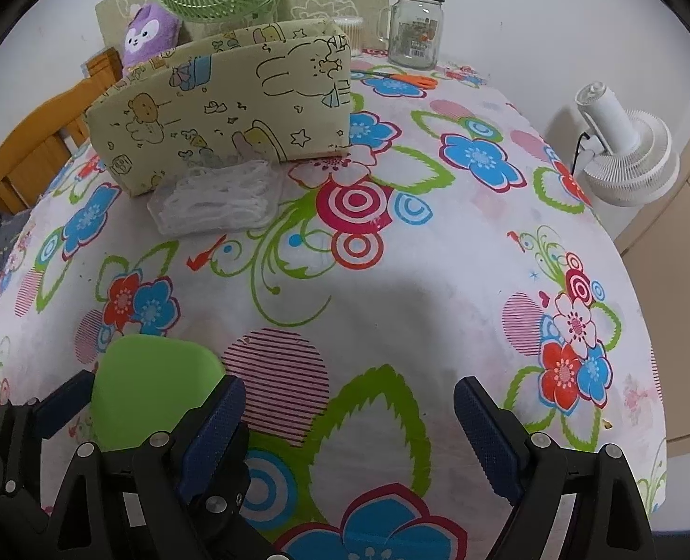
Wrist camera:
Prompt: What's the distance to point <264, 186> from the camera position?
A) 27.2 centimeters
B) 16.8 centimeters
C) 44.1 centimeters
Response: B

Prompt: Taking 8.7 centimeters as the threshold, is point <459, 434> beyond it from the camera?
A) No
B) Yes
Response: B

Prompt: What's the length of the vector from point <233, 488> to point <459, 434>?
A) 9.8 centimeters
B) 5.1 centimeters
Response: A

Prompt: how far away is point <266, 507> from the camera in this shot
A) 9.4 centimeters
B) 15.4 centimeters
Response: A

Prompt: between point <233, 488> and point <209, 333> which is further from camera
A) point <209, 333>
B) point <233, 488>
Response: A

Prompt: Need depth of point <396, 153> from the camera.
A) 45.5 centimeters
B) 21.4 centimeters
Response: B

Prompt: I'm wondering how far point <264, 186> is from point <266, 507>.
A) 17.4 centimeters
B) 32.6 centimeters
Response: A

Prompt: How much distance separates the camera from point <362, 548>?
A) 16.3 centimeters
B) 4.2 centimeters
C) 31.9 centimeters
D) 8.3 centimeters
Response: D

